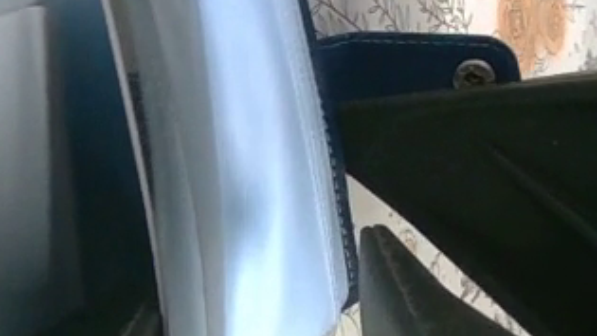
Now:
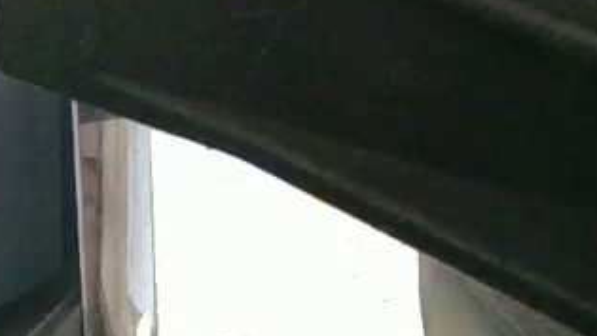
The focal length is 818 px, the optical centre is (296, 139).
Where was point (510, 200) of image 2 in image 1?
moved
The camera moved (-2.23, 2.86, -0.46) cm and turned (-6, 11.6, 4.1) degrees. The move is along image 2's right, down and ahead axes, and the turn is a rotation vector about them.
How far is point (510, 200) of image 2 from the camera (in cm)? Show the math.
In image 1: it moved, so can't triangulate
Estimated depth: about 7.6 cm
